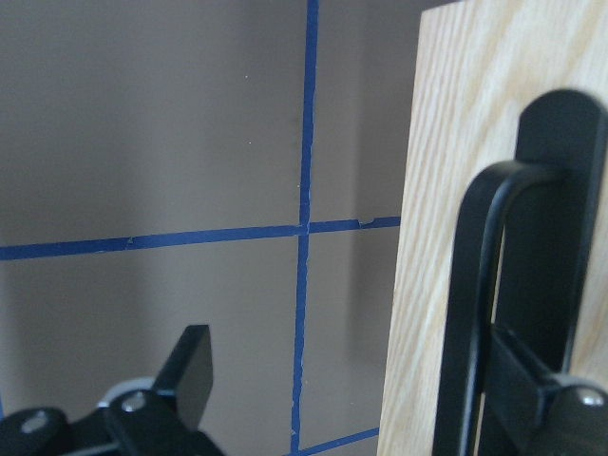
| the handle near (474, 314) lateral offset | 3.8 centimeters to the right |
